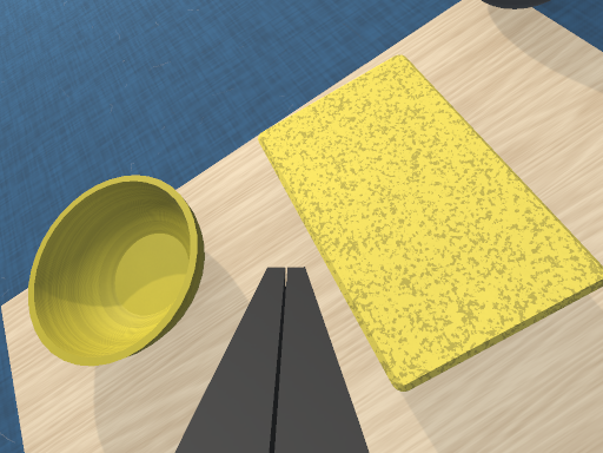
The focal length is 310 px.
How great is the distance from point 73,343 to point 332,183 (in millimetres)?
124

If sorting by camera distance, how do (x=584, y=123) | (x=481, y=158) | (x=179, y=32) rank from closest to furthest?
(x=481, y=158) → (x=584, y=123) → (x=179, y=32)

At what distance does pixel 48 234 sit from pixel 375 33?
0.652 ft

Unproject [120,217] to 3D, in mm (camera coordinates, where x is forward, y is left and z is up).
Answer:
(156, 91, 4)

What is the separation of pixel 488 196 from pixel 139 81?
22.0 cm

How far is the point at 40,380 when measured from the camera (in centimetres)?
15.2

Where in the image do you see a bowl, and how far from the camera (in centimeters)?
[116,271], 15.8 centimeters

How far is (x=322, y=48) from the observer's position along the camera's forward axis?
0.184m

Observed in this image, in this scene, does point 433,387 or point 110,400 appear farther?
point 110,400

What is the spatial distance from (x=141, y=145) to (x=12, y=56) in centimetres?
17.4

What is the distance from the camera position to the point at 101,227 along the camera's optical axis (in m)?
0.155

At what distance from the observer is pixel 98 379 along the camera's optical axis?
0.146 m

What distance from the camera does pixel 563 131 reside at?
5.39 inches

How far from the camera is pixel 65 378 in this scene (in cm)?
15.0

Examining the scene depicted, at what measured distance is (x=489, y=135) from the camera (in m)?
0.144

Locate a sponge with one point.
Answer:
(423, 223)

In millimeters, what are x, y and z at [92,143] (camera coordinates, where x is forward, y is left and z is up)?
(199, 135, 53)

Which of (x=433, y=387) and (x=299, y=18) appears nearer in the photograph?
(x=433, y=387)

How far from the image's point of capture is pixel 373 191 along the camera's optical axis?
0.106 meters
